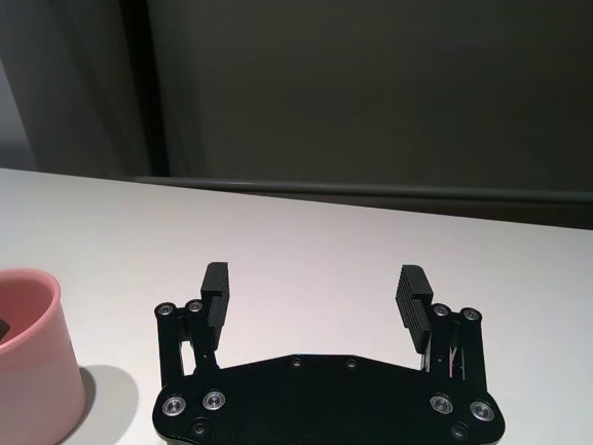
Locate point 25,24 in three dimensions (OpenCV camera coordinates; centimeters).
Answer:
(-39.8, -29.1, 58.1)

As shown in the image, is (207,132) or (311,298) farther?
(207,132)

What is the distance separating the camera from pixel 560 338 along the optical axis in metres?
0.289

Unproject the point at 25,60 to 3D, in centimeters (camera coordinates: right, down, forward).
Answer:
(-40.0, -23.9, 58.4)

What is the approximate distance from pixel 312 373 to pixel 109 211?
1.316 ft

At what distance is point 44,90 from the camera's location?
62.6 centimetres

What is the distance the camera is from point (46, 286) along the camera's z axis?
213 mm

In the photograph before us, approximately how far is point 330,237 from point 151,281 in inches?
6.74

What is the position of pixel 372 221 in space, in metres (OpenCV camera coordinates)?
(0.080, -0.001, 0.429)

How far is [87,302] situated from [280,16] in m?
0.699

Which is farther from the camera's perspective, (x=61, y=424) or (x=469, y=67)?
(x=469, y=67)

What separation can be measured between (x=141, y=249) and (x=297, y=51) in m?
0.613

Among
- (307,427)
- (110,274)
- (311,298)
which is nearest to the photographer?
(307,427)

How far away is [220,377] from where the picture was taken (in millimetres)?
110

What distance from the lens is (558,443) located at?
8.75 inches

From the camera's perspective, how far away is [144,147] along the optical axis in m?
0.997

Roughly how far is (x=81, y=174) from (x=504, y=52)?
33.46 inches

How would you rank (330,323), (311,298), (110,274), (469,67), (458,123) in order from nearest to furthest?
(330,323)
(311,298)
(110,274)
(469,67)
(458,123)

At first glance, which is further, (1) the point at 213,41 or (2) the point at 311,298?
(1) the point at 213,41

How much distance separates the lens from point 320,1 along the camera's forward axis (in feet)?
2.592

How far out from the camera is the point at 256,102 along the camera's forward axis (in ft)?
2.962

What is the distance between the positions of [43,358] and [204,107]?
80.4 cm

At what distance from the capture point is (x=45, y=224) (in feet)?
1.378
